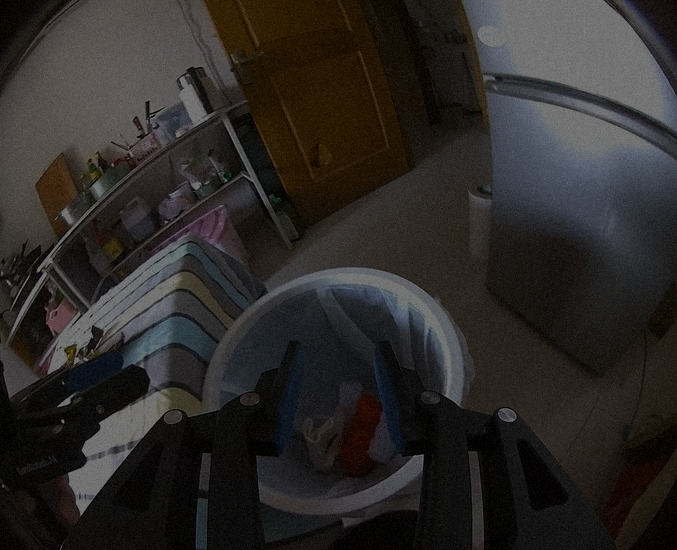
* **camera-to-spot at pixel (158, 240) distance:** 44 inches
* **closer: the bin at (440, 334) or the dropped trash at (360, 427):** the bin
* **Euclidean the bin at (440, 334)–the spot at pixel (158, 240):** 55 inches
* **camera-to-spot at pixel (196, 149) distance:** 38 inches
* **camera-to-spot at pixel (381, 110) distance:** 46 inches
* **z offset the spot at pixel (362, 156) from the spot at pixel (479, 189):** 22 inches
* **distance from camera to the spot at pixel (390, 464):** 10 inches
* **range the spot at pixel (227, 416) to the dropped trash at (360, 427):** 11 inches
